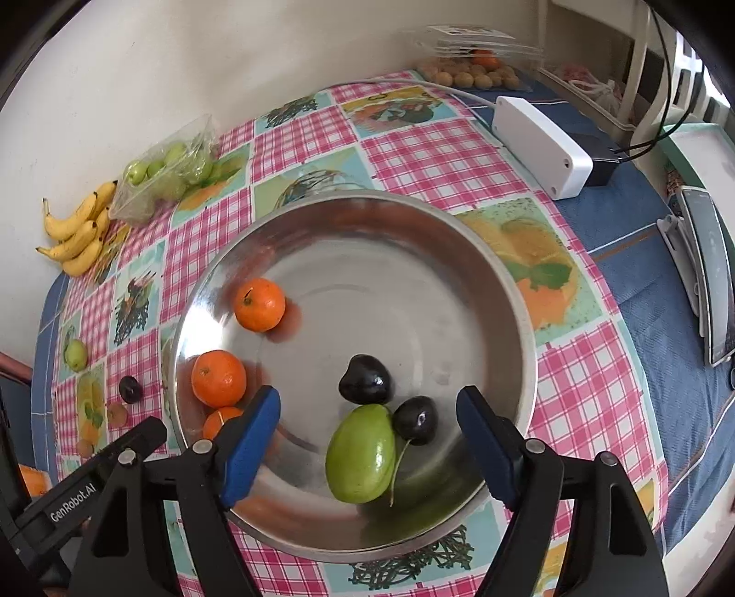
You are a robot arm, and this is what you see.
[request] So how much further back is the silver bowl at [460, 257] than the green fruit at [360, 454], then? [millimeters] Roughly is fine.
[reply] Approximately 38 mm.
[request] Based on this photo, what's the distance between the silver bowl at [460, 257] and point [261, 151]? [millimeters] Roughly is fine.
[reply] Approximately 286 mm.
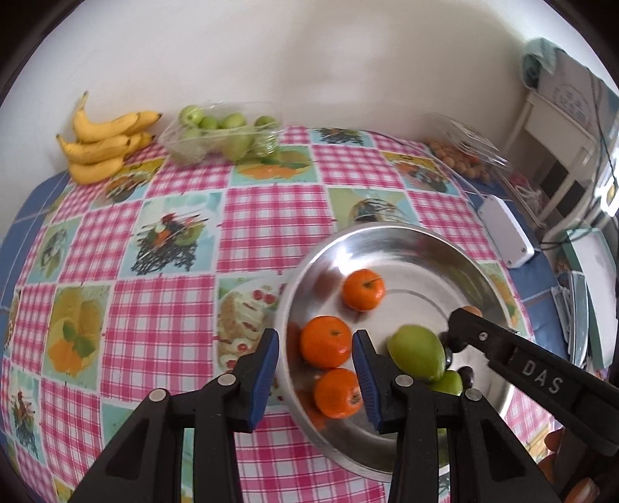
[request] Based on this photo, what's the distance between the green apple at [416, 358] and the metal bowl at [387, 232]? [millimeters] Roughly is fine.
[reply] Approximately 125 mm.
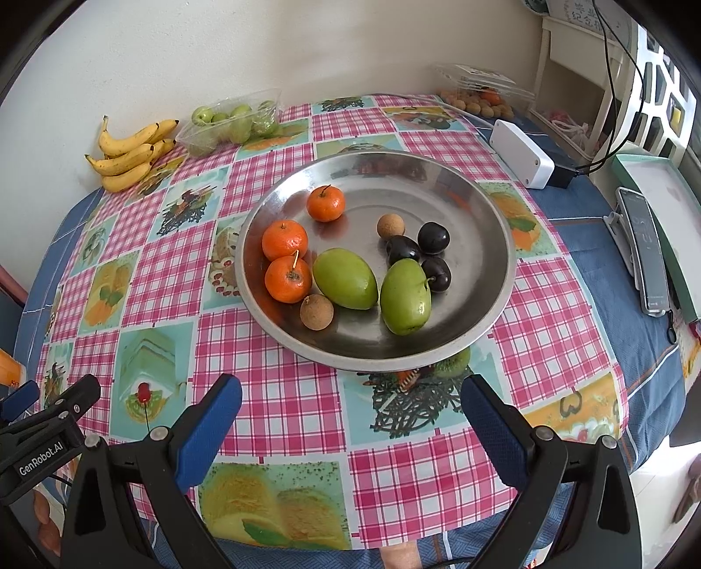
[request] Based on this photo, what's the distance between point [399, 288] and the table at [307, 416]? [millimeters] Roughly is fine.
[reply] Approximately 110 mm.
